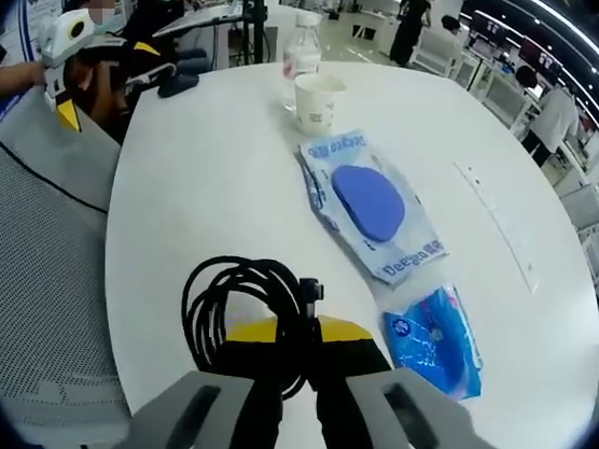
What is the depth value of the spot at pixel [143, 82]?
Around 0.776 m
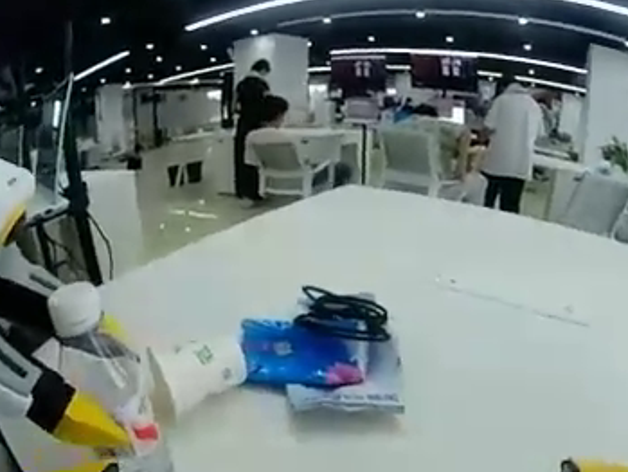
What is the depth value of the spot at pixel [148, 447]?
Around 0.199 m
